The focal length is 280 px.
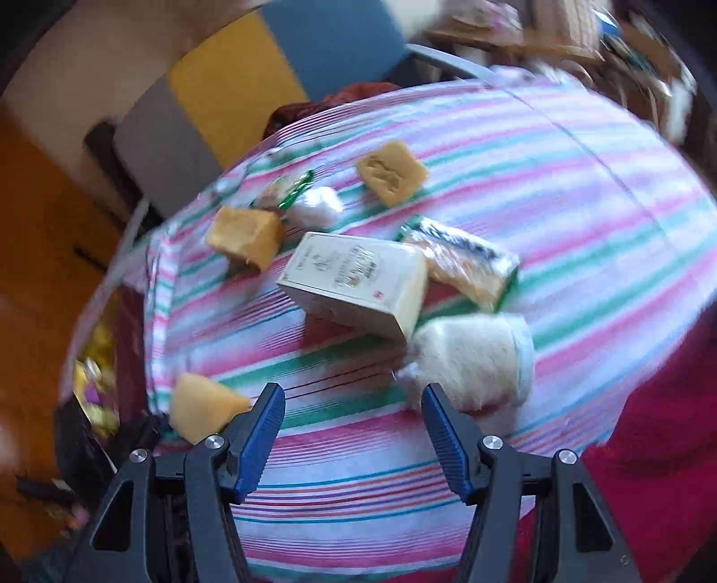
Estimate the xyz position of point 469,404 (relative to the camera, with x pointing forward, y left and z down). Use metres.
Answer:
(0.136, -0.065, 0.050)

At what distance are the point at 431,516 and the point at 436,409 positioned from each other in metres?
0.104

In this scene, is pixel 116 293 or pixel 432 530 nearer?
pixel 432 530

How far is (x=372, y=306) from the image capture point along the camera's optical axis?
16.4cm

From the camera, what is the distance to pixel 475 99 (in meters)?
0.309

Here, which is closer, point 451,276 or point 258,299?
point 451,276

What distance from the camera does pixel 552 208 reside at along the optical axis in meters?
0.197

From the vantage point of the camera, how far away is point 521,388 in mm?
127

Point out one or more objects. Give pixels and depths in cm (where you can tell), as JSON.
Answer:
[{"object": "rolled white sock", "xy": [470, 358], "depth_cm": 13.6}, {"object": "clear food packet", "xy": [466, 264]}, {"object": "white box", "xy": [358, 282], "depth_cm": 17.5}]

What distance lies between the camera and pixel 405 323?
0.574ft

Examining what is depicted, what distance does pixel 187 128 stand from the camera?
2.202ft

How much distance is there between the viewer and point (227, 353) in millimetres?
255

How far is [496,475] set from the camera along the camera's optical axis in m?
0.057

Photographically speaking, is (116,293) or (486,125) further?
(116,293)

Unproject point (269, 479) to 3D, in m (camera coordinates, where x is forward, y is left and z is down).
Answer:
(0.184, 0.066, 0.132)

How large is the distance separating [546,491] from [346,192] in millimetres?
318

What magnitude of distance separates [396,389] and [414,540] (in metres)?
0.110

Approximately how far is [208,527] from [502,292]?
0.193 m
